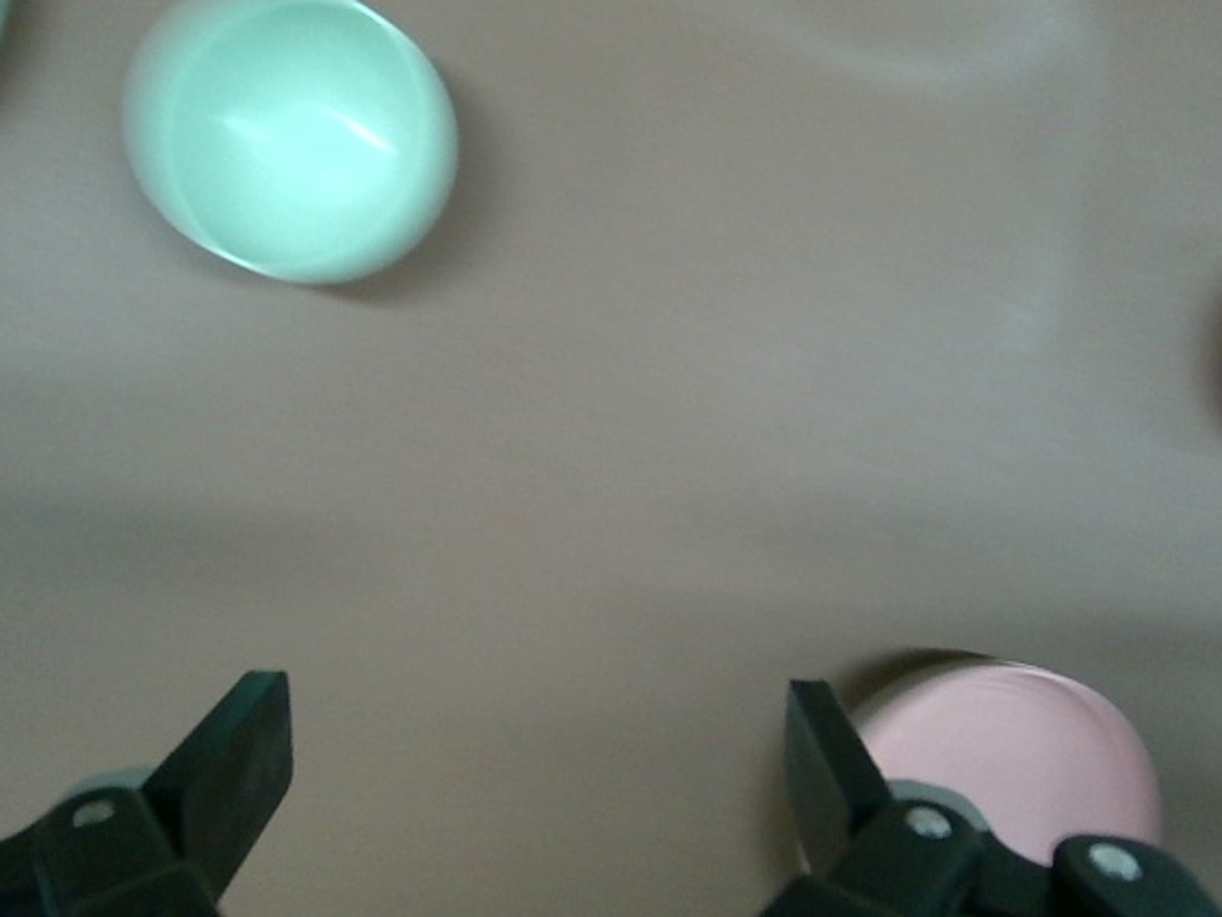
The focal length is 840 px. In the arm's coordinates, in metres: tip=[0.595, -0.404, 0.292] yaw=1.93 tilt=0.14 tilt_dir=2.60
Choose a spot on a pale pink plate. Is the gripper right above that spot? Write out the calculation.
Pale pink plate: pixel (1019, 755)
Spot straight below the gripper: (513, 522)
Gap right in the image ≈ 0.280 m
Gap up in the image ≈ -0.137 m
Image right, in the arm's axes = (cos(yaw), sin(yaw)) = (cos(1.93), sin(1.93)) = (-0.352, 0.936)
Image up, in the arm's axes = (-sin(yaw), cos(yaw)) = (-0.936, -0.352)
Move = gap right × image right + gap up × image up = 0.280 × (-0.352, 0.936) + (-0.137) × (-0.936, -0.352) = (0.030, 0.310) m
Target = tip + move = (0.595, -0.404) + (0.030, 0.310) = (0.625, -0.094) m
Length of the move = √(0.030² + 0.310²) = 0.311 m
Lined up (within 0.02 m)? 0.311 ≥ 0.02, so no
